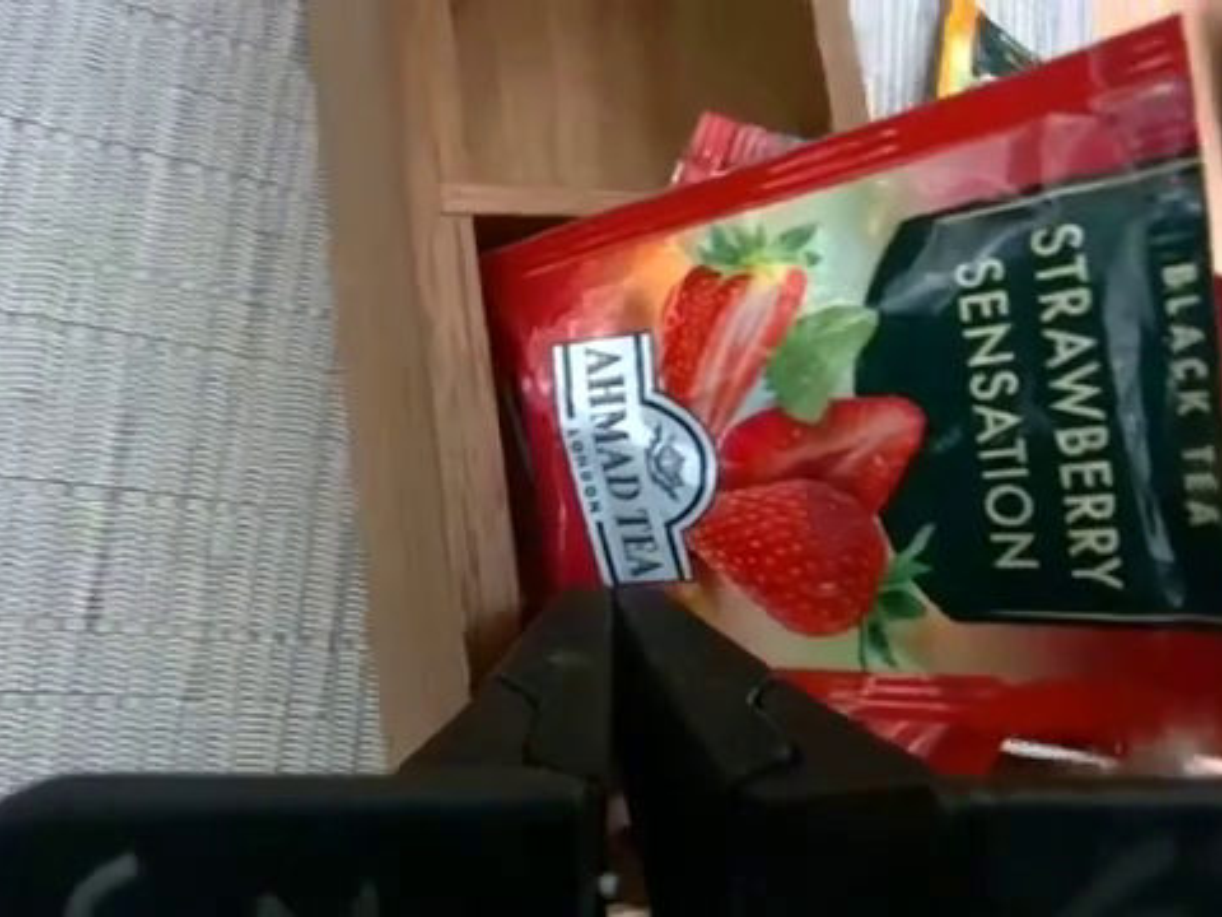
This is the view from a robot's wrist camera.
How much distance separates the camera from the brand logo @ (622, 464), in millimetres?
103mm

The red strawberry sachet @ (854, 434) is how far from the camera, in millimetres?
89mm

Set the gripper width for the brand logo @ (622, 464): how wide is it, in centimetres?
1.8cm

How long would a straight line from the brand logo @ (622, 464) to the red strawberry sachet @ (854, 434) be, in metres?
0.027m

